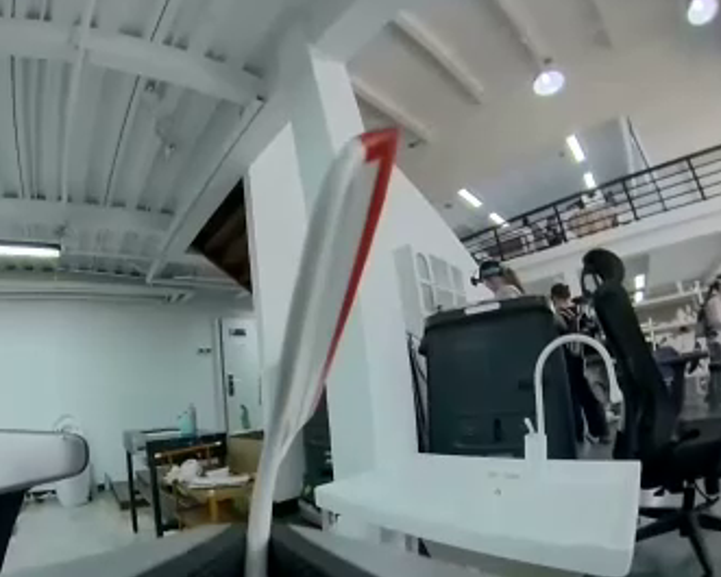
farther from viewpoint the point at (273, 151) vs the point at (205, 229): the point at (205, 229)
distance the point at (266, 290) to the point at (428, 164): 604 centimetres
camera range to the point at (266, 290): 195 centimetres
